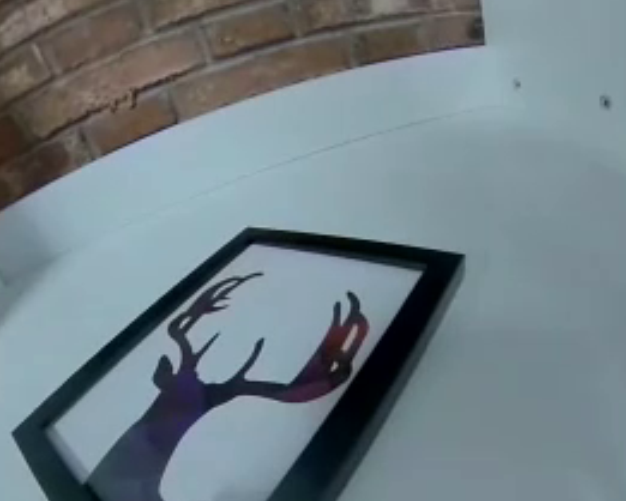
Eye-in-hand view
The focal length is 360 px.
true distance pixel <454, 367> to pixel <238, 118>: 348 millimeters
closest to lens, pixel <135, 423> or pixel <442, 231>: pixel <135, 423>
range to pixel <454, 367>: 141 millimeters
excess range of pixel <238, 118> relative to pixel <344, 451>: 282 millimeters
